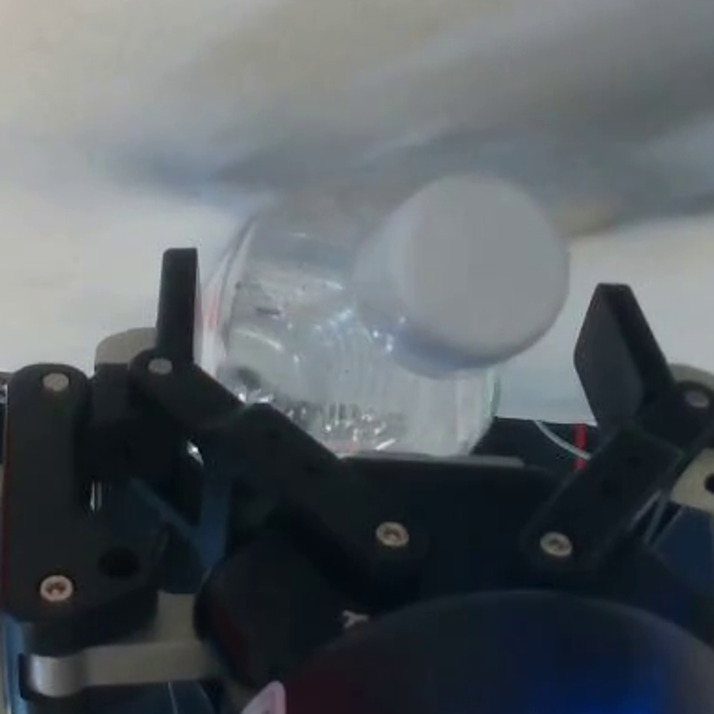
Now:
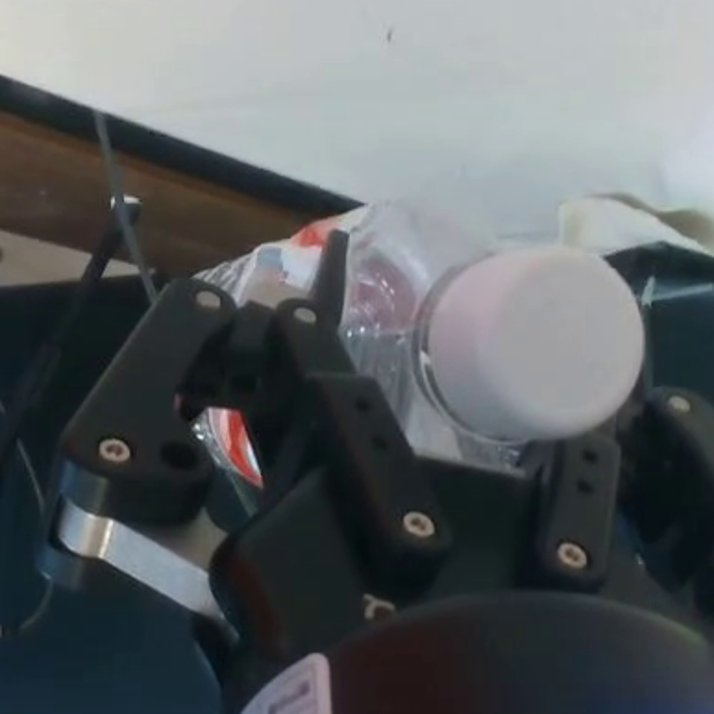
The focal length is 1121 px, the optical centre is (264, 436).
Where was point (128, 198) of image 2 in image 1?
hidden
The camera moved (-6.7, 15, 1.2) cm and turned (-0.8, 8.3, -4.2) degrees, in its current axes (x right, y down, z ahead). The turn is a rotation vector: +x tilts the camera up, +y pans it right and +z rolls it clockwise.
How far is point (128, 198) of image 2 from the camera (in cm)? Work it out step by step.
In image 1: hidden, so can't triangulate
Depth by eye ≈ 106.5 cm
